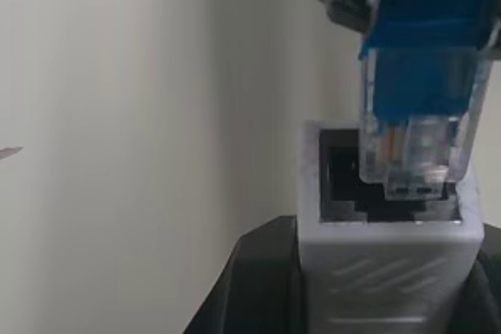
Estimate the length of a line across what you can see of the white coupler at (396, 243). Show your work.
Actual span ≈ 2.0 cm
Endpoints: (299, 243), (481, 243)
Apparent span = 481 - 299 = 182 px
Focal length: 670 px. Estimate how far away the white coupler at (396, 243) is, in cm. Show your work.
Distance = focal length × actual span / apparent span = 670 × 2.0 / 182 = 7.4 cm
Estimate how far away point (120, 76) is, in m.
0.125
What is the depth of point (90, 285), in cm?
10.6
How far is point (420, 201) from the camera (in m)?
0.076
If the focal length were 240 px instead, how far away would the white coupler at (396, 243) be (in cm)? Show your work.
Distance = focal length × actual span / apparent span = 240 × 2.0 / 182 = 2.6 cm
